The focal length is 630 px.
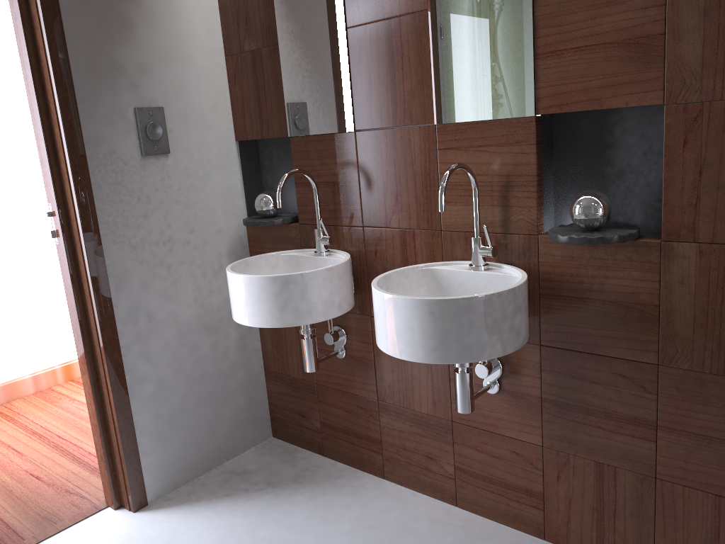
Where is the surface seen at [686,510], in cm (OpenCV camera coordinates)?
(83, 61, 162)

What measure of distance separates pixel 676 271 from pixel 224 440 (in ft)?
5.94

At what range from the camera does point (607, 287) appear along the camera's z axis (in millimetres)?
1624

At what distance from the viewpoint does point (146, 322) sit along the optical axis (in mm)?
2239

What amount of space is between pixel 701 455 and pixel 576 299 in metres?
0.48

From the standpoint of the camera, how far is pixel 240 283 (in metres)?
1.96

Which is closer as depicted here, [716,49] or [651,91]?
[716,49]

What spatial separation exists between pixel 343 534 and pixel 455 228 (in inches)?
41.5

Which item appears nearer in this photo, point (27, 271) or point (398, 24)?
point (398, 24)

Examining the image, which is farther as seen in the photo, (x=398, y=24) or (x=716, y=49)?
(x=398, y=24)

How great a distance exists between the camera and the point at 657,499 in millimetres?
1663

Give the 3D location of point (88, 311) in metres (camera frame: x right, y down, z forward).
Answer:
(-0.93, 0.13, 2.13)

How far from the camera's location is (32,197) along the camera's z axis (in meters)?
3.41

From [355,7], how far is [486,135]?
604 millimetres

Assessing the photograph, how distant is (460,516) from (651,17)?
1572 millimetres

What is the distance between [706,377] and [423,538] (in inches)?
38.9

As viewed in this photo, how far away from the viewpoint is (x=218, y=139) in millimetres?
2407

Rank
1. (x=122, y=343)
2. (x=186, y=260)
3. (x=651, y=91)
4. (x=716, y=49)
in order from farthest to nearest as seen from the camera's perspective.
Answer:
(x=186, y=260)
(x=122, y=343)
(x=651, y=91)
(x=716, y=49)

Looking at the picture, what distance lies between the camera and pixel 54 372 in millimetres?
3554

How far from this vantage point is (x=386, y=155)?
2.00m

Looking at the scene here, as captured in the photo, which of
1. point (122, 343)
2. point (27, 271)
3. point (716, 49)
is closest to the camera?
point (716, 49)

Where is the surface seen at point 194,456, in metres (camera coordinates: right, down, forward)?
(-0.65, 0.72, 2.44)

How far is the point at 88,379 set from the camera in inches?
86.1
